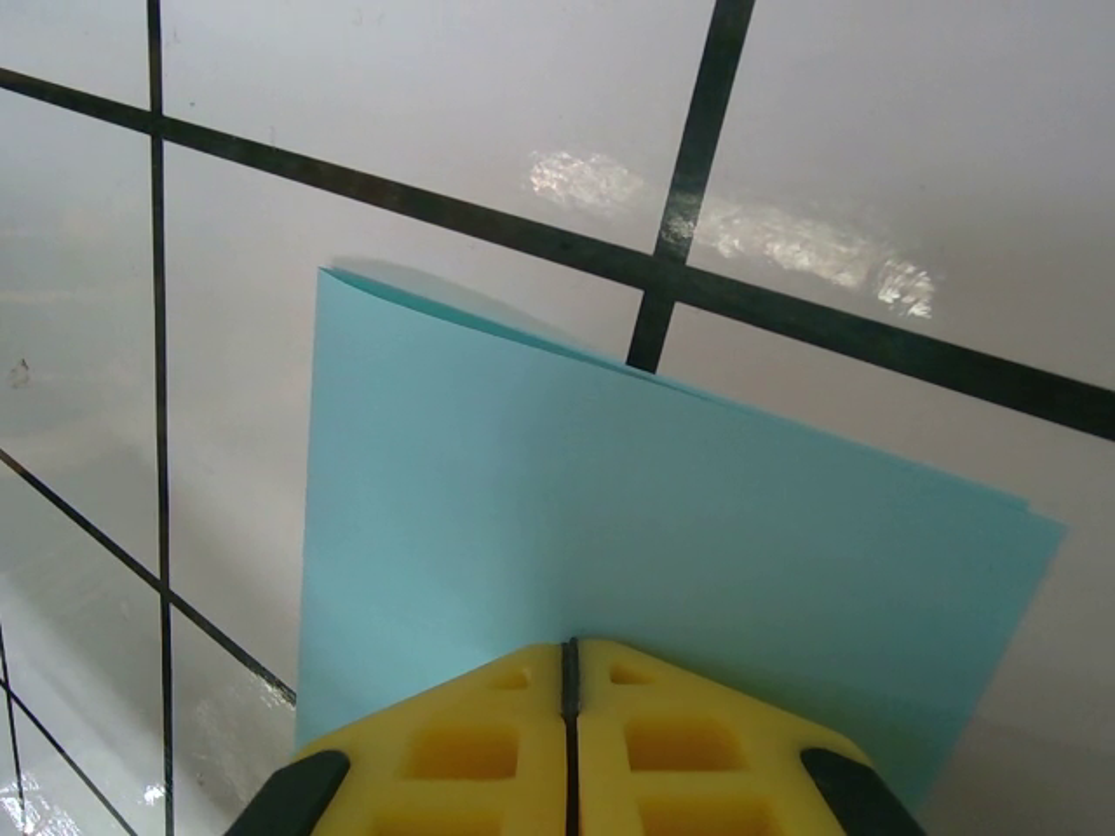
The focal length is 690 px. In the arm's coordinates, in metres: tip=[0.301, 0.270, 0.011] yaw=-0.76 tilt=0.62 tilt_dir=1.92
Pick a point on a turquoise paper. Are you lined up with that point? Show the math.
Turquoise paper: pixel (516, 488)
Going straight down, the gripper lands at: (579, 672)
Gap right in the picture ≈ -0.009 m
Gap up in the picture ≈ 0.025 m
Picture right, in the arm's axes = (cos(yaw), sin(yaw)) = (cos(-0.76), sin(-0.76)) = (0.725, -0.689)
Picture up, in the arm's axes = (-sin(yaw), cos(yaw)) = (0.689, 0.725)
Move = gap right × picture right + gap up × picture up = -0.009 × (0.725, -0.689) + 0.025 × (0.689, 0.725) = (0.011, 0.024) m
Target = tip + move = (0.301, 0.270) + (0.011, 0.024) = (0.312, 0.294) m
Distance to move = √(0.011² + 0.024²) = 0.026 m
Lined up (within 0.02 m)? 0.026 ≥ 0.02, so no
